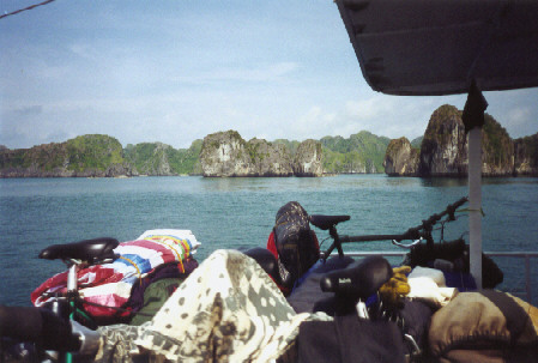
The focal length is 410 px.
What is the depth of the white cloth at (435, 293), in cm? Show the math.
Endpoints: (408, 278), (457, 293)
Actual span ≈ 39.9 cm
Apparent span = √((457 − 408)² + (293 − 278)²) = 51 px
Depth = focal length × actual span / apparent span = 410 × 39.9 / 51 = 320.8 cm
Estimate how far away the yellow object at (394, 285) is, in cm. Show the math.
Endpoints: (409, 266), (386, 303)
Actual span ≈ 31.8 cm
Apparent span = √((409 − 386)² + (303 − 266)²) = 44 px
Depth = focal length × actual span / apparent span = 410 × 31.8 / 44 = 296.3 cm
